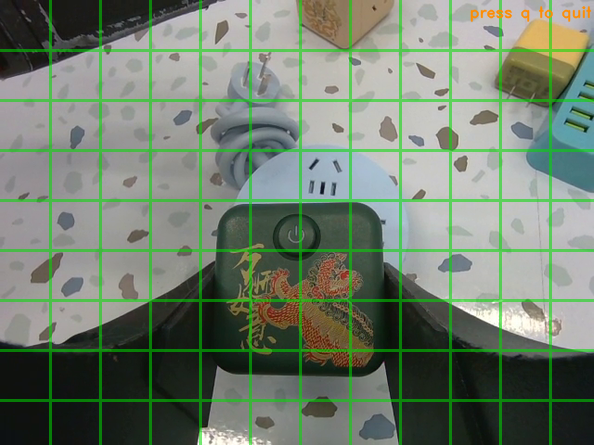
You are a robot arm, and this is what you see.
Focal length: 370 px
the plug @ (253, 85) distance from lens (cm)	25.6
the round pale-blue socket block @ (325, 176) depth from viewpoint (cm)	21.0
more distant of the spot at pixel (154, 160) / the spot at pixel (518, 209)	spot at pixel (154, 160)
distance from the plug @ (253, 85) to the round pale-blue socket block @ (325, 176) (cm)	9.7
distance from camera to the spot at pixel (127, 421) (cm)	6.8
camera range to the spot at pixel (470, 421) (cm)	6.7
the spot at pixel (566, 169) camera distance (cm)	21.9
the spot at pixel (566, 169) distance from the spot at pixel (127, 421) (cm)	25.5
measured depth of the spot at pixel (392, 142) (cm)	25.3
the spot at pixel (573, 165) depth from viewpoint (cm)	21.4
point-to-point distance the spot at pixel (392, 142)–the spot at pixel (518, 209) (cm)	9.1
